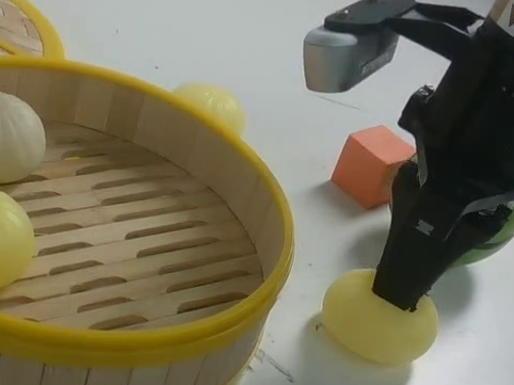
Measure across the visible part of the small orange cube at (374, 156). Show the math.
Physical span ≈ 5.2 cm
Opposite edges: (352, 198), (389, 128)
Apparent span = √((389 - 352)² + (198 - 128)²) = 79 px
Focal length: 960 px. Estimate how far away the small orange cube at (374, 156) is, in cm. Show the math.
Distance from the camera = focal length × physical span / apparent span = 960 × 5.2 / 79 = 63.2 cm
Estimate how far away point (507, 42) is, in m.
0.398
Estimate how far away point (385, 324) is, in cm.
49.1
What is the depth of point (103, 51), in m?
0.735
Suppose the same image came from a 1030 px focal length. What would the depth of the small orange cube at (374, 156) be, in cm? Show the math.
Distance from the camera = focal length × physical span / apparent span = 1030 × 5.2 / 79 = 67.8 cm
